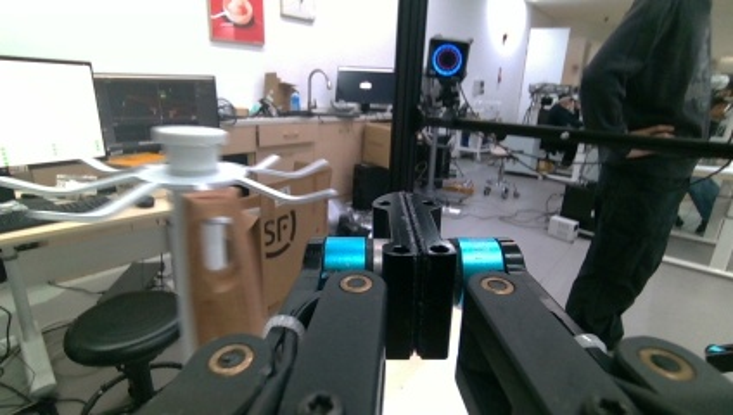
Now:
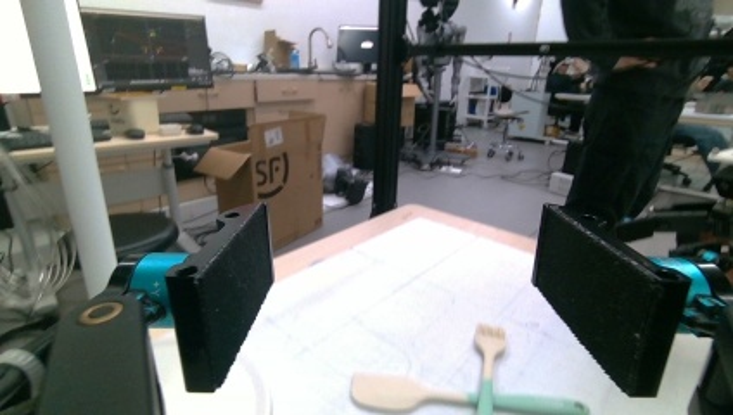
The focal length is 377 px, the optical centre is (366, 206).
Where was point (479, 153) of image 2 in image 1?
[476, 190]
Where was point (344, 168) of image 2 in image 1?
[346, 213]
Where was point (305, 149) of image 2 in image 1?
[312, 204]
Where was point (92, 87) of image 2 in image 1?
[101, 152]
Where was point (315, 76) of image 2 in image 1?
[316, 119]
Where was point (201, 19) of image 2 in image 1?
[211, 79]
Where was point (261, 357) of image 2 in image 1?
out of view
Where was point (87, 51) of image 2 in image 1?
[98, 117]
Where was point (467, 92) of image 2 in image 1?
hidden
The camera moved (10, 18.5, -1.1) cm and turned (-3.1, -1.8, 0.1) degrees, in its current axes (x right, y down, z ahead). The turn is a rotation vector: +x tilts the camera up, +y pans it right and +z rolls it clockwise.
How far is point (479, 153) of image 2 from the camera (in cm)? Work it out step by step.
Match in image 1: (476, 190)
Lens distortion: small
Without the rotation = (476, 190) rotated by (3.1, 1.8, -0.1) degrees = (489, 169)
Shift in y = 169 - 153 = 16 px
Pixels from centre = 169 - 206 = -37 px
Depth = (focal length * move down - pixels from centre * move ahead) / shift = (377 * 18.5 - (-37) * (-1.1)) / 16 = (6974.5 - 40.7) / 16 = 6933.8 / 16 = 433.4 cm
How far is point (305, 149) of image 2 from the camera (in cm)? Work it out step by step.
Match in image 1: (312, 204)
Lens distortion: small
Without the rotation = (312, 204) rotated by (3.1, 1.8, -0.1) degrees = (324, 184)
Shift in y = 184 - 149 = 35 px
Pixels from centre = 184 - 206 = -22 px
Depth = (focal length * move down - pixels from centre * move ahead) / shift = (377 * 18.5 - (-22) * (-1.1)) / 35 = (6974.5 - 24.2) / 35 = 6950.3 / 35 = 198.6 cm
